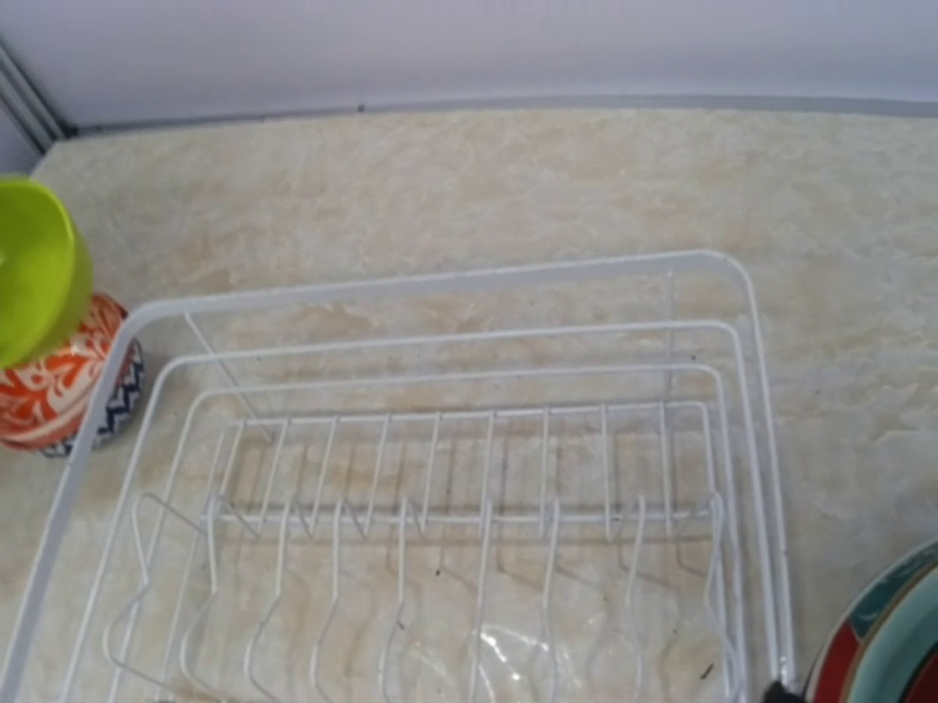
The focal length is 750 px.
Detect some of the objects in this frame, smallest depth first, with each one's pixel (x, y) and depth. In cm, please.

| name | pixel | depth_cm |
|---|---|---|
| white wire dish rack | [554, 482] | 38.9 |
| lime green bowl | [46, 265] | 41.1 |
| orange patterned bowl | [43, 402] | 47.1 |

